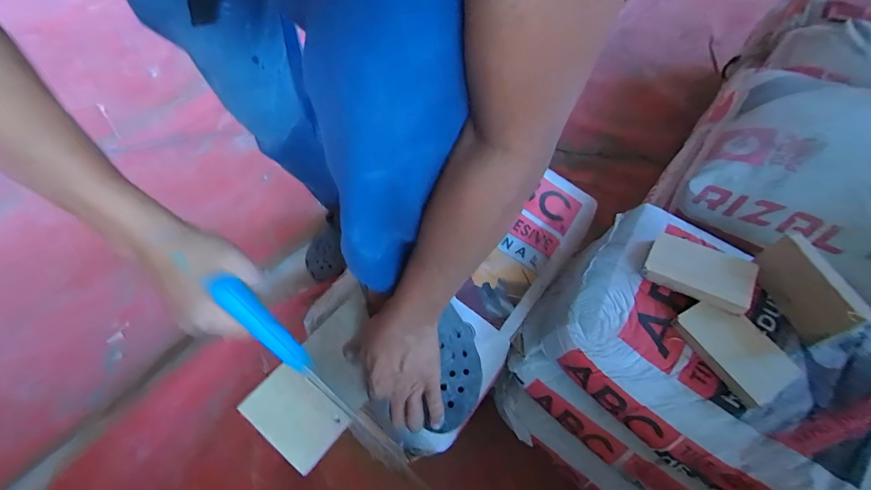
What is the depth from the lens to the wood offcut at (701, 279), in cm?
49.5
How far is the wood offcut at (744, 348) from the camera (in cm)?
45.2
